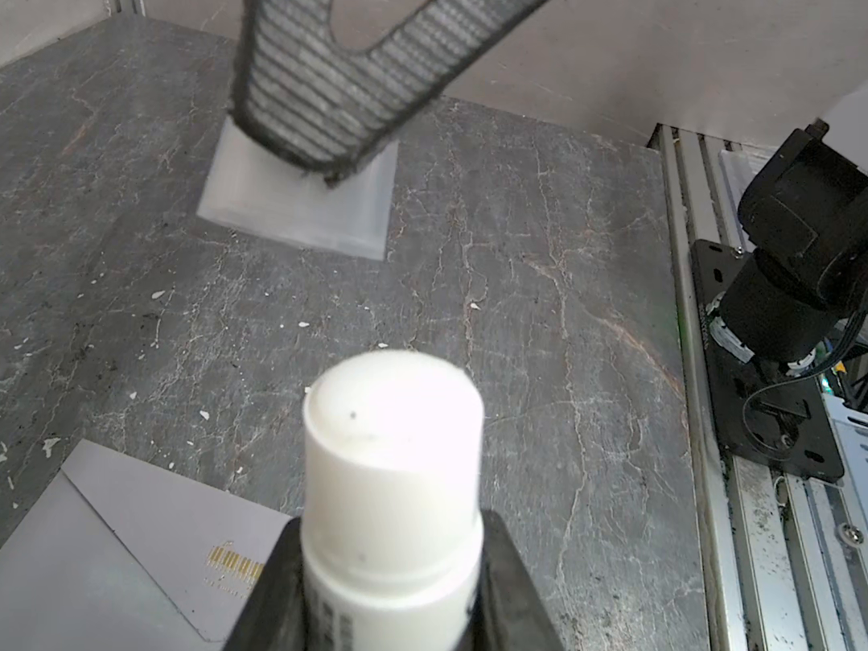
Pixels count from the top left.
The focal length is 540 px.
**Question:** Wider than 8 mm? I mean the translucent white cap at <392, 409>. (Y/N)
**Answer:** Y.

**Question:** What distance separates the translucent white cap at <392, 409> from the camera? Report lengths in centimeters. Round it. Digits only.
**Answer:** 7

